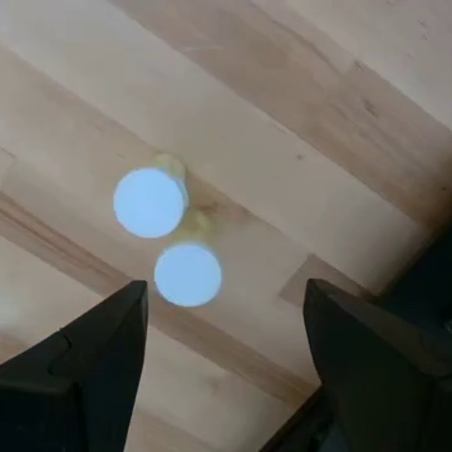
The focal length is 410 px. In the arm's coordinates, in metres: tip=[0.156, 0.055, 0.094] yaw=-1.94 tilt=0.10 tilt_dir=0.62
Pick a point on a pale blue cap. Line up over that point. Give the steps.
Pale blue cap: pixel (151, 196)
Spot straight below the gripper: (229, 200)
Error right in the image ≈ -0.029 m
Error up in the image ≈ 0.017 m
Image right, in the arm's axes = (cos(yaw), sin(yaw)) = (cos(-1.94), sin(-1.94)) = (-0.361, -0.933)
Image up, in the arm's axes = (-sin(yaw), cos(yaw)) = (0.933, -0.361)
Move = error right * image right + error up * image up = -0.029 * (-0.361, -0.933) + 0.017 * (0.933, -0.361) = (0.026, 0.021) m
Goal = tip + move = (0.156, 0.055) + (0.026, 0.021) = (0.182, 0.076) m
Distance to move = sqrt(0.026^2 + 0.021^2) = 0.033 m
Lined up before moving (within 0.02 m)? 0.033 >= 0.02, so no
